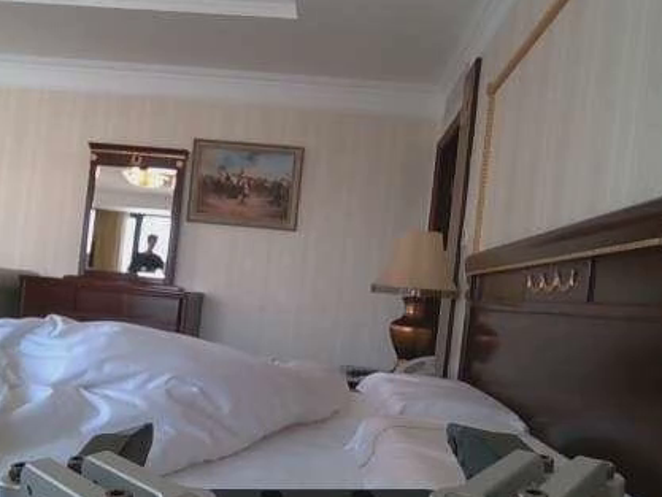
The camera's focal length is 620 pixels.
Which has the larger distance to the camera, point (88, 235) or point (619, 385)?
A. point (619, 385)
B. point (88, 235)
B
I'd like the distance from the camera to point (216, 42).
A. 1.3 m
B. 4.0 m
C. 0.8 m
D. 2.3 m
B
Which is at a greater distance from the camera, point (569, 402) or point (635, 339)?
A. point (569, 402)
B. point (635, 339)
A
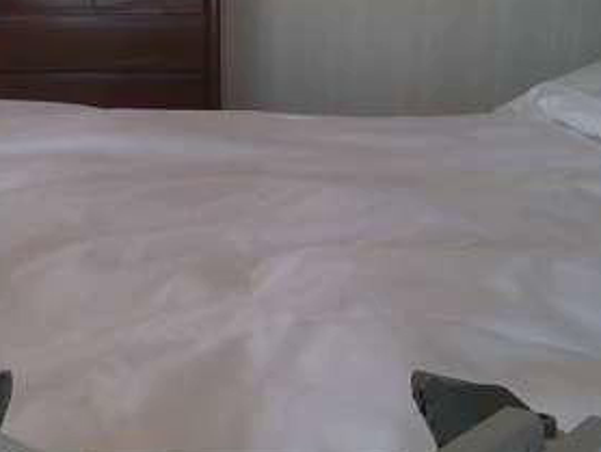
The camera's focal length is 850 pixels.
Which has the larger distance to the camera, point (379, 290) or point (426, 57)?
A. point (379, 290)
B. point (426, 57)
B
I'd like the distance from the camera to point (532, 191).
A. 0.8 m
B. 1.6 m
A
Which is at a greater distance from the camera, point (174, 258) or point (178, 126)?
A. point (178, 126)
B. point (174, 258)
A
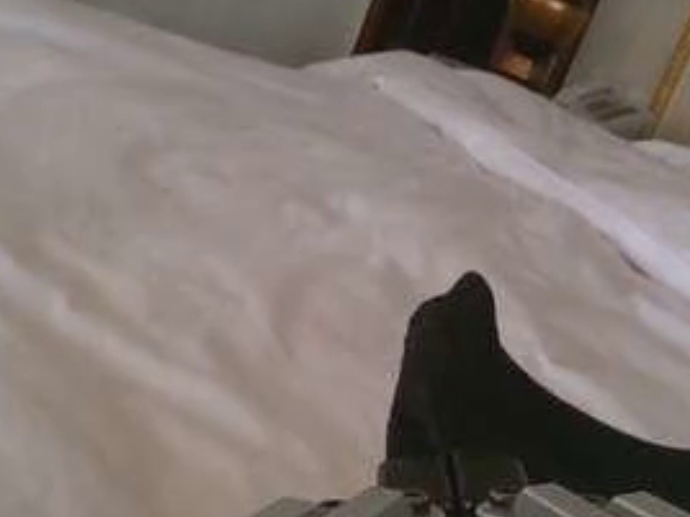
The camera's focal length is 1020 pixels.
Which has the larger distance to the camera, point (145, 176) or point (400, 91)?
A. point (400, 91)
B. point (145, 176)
A
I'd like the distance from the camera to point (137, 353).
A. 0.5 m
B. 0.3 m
A
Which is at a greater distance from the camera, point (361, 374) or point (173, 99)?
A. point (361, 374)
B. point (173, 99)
B
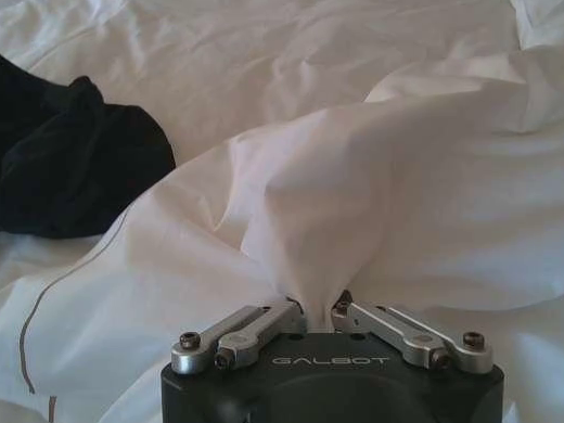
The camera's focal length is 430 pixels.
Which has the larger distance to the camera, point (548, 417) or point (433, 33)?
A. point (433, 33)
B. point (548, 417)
A
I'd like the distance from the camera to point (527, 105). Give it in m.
0.3 m
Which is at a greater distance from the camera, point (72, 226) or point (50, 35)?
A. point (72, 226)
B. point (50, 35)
B
